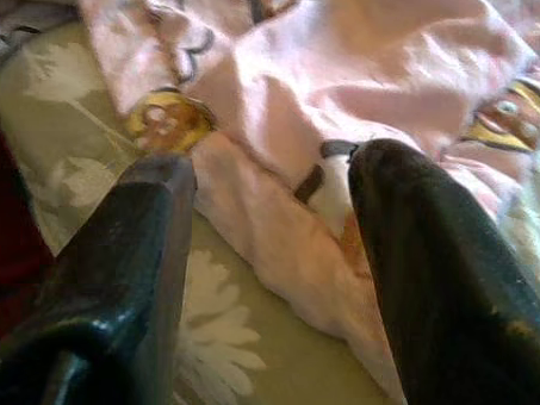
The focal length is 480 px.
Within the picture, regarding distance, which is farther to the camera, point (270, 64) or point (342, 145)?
point (270, 64)

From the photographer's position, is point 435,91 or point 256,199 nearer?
point 256,199

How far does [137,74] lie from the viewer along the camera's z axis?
331mm

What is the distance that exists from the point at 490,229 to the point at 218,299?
21.3 cm

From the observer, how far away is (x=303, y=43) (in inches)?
12.46

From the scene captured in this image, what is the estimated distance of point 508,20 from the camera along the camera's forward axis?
0.332 meters

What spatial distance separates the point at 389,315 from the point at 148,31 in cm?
32.2

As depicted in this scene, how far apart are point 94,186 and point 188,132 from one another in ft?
0.263

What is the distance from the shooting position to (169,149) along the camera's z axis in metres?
0.287

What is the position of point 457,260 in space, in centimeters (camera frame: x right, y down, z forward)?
(2.4, 0.7, 6.2)

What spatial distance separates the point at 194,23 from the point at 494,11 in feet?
0.687

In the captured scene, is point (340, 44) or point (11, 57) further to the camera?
point (11, 57)

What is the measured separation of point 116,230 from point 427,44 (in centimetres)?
29.8

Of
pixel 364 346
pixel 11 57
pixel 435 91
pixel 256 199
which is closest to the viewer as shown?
pixel 364 346

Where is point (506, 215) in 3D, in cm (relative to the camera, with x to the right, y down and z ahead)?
(13.4, 0.7, 27.3)

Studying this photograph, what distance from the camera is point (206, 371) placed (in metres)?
0.266

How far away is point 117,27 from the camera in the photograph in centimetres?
35.0

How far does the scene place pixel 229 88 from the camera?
0.926ft

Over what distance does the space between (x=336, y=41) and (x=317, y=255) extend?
16.6 centimetres

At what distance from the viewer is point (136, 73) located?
0.332 meters

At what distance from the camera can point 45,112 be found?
0.349 metres

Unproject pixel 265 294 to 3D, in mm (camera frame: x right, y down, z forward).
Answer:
(-3, 49, 255)

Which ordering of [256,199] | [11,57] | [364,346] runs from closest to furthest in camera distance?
[364,346]
[256,199]
[11,57]
